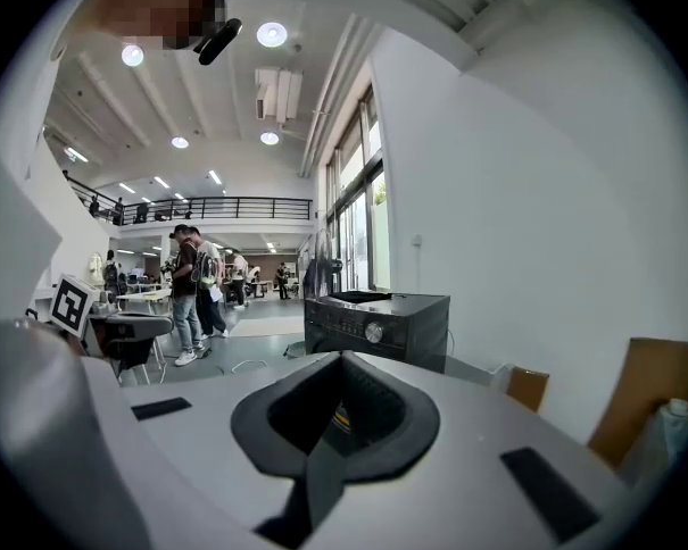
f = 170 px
[request] Given 14 ft, is point x=374, y=108 nearer the camera than that? Yes or no?
[reply] Yes
[request] Estimate, in the real 3D scene, the distance from the machine at x=380, y=325 to point x=282, y=340.
[reply] 7.5 ft
[request] Measure how far point x=208, y=366 and point x=374, y=108 are from each other.
[reply] 15.5 ft
[request] Work out whether point x=313, y=131 or the machine at x=380, y=325 is the more distant one.
[reply] Point x=313, y=131
